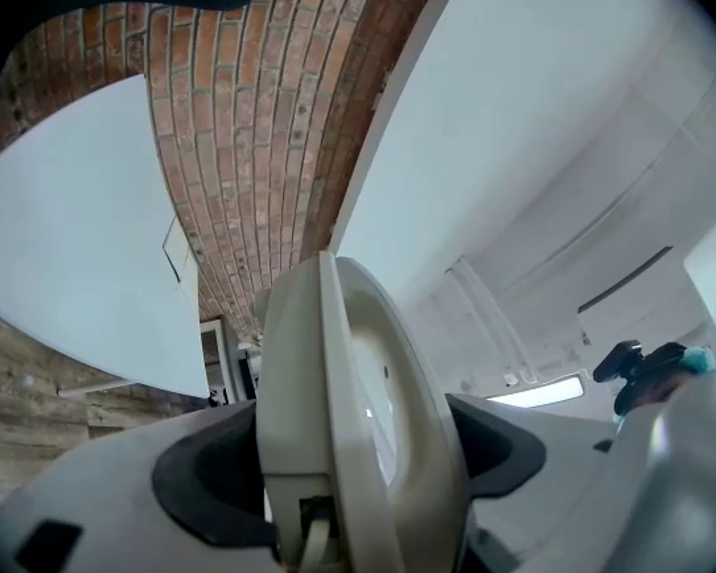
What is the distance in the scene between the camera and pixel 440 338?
2.483 meters

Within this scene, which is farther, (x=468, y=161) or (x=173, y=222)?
(x=468, y=161)

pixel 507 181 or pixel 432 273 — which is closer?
pixel 507 181

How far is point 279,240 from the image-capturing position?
0.953m

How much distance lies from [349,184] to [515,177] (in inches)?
41.88

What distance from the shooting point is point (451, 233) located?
130.9 cm

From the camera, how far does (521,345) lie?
141.5cm

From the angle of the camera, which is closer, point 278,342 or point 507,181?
point 278,342

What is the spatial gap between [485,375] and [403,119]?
7.990ft

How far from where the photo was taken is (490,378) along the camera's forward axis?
73.16 inches

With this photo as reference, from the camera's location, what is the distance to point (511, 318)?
71.58 inches

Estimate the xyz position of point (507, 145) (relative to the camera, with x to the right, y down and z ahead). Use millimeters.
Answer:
(733, -705, 746)

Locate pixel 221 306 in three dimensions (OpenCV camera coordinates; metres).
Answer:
(-0.903, 0.124, 1.160)

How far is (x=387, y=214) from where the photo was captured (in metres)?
0.907

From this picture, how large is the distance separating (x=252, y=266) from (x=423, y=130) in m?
0.997

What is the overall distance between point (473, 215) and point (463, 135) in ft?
2.288

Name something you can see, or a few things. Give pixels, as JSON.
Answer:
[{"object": "telephone", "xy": [354, 456]}]

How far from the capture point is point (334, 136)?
63.6 cm
